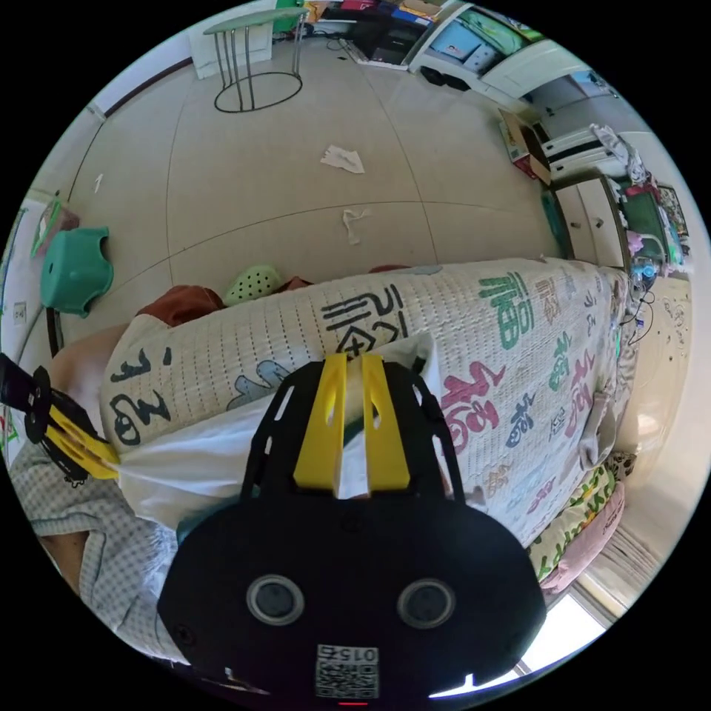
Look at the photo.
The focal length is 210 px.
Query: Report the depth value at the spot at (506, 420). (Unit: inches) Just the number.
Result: 9.8
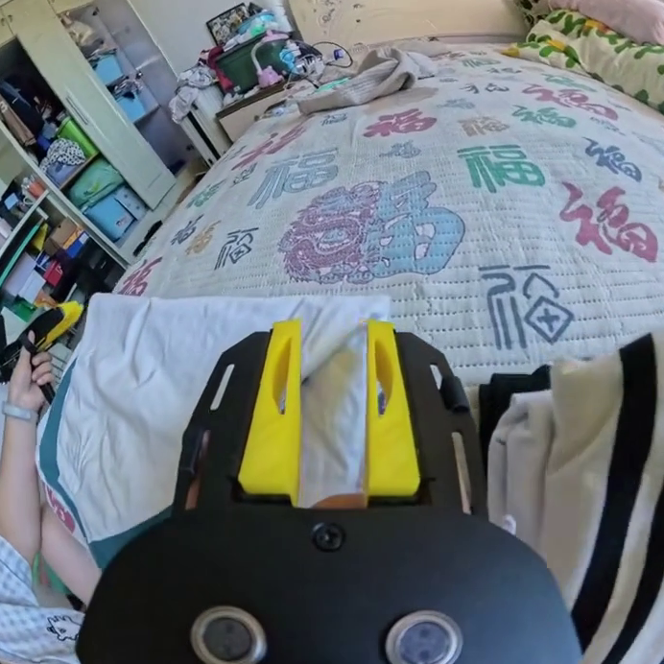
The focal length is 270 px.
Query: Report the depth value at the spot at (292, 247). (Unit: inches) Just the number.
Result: 11.8
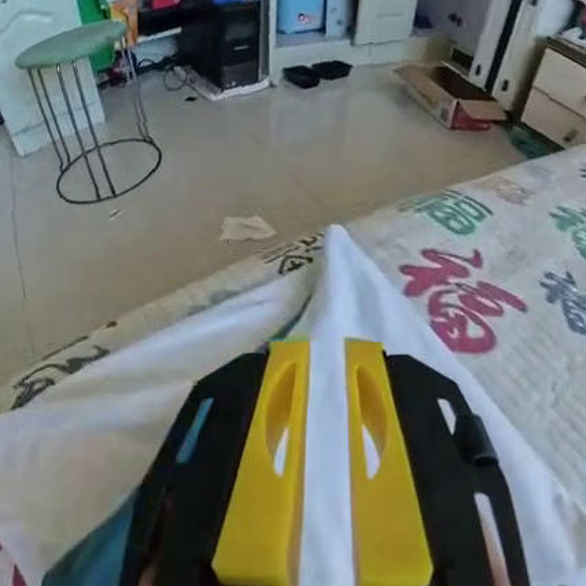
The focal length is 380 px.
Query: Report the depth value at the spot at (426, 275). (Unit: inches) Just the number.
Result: 14.0
